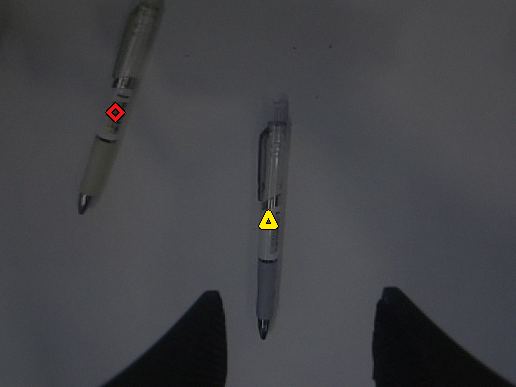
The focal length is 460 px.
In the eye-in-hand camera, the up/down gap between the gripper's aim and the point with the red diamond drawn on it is 9 millimetres up.
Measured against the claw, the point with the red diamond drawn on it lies left.
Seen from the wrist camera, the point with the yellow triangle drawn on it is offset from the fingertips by 14 millimetres left.
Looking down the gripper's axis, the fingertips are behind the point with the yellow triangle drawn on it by 150 millimetres.
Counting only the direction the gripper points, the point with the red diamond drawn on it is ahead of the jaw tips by 184 millimetres.
